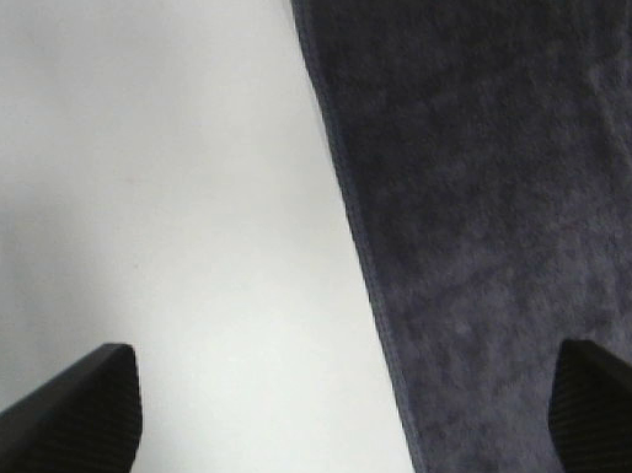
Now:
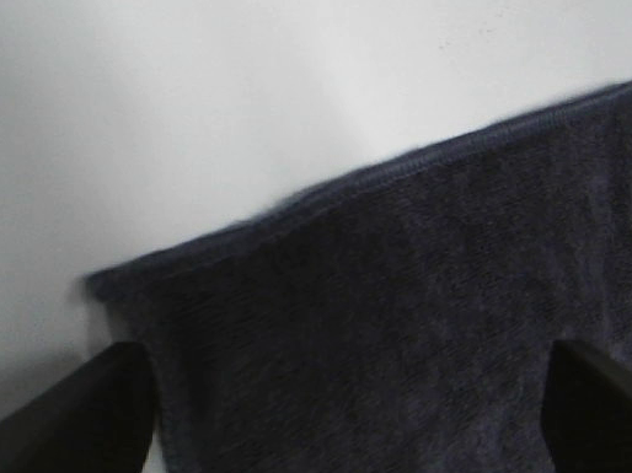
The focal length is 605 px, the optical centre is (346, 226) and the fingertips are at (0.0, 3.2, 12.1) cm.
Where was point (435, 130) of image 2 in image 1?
out of view
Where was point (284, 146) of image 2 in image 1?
out of view
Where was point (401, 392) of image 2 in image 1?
[433, 43]
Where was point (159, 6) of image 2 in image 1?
out of view
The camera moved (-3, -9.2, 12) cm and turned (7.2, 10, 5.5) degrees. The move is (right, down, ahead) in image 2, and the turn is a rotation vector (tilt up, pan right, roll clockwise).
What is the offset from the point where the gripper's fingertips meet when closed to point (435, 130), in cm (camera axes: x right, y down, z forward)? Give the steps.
Same point in image 1: out of view, so can't triangulate
Depth by eye ≈ 17.9 cm
Right of the camera = (x − centre x) × depth / focal length = (435 − 346) × 17.9 / 605 = 2.6 cm
Down from the camera = (y − centre y) × depth / focal length = (130 − 226) × 17.9 / 605 = -2.8 cm
Offset = (right, down, depth) − fingertips = (2.6, -2.8, 17.9) − (0.0, 3.2, 12.1) = (2.6, -6.0, 5.8) cm
Between the fingers? no
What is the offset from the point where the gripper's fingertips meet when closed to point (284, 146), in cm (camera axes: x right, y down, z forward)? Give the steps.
Same point in image 1: out of view, so can't triangulate
Depth by eye ≈ 15.1 cm
Right of the camera = (x − centre x) × depth / focal length = (284 − 346) × 15.1 / 605 = -1.5 cm
Down from the camera = (y − centre y) × depth / focal length = (146 − 226) × 15.1 / 605 = -2.0 cm
Offset = (right, down, depth) − fingertips = (-1.5, -2.0, 15.1) − (0.0, 3.2, 12.1) = (-1.5, -5.2, 3.0) cm
Between the fingers? no
